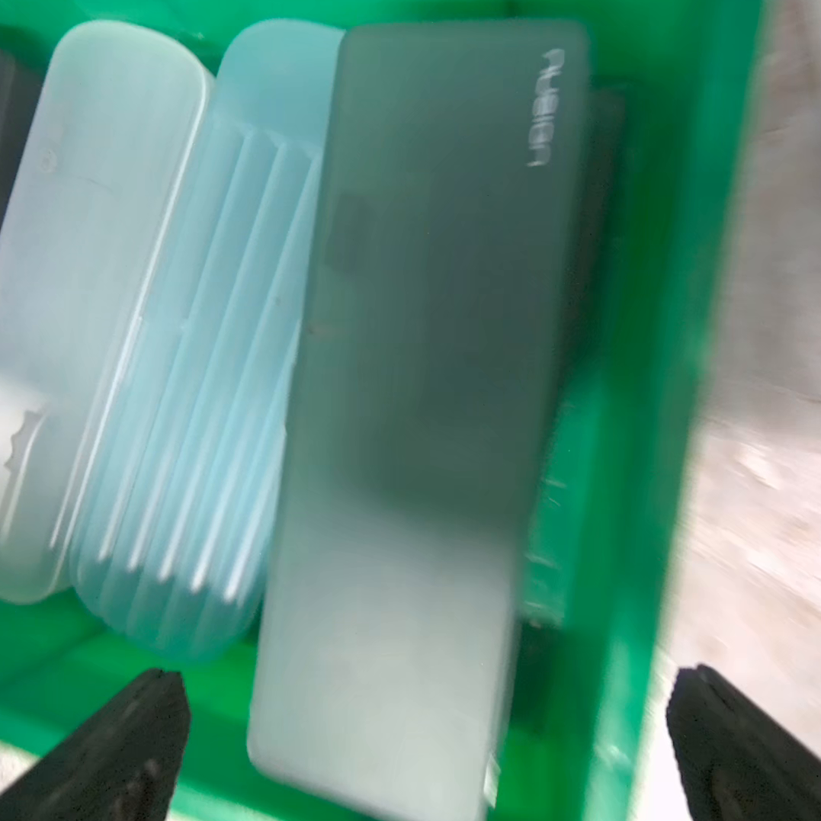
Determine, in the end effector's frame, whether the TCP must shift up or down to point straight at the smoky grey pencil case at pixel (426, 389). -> Up
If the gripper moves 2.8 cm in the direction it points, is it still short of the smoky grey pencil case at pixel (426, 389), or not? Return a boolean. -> True
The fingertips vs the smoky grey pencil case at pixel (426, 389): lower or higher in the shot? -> Lower
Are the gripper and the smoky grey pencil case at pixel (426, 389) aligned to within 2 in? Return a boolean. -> True
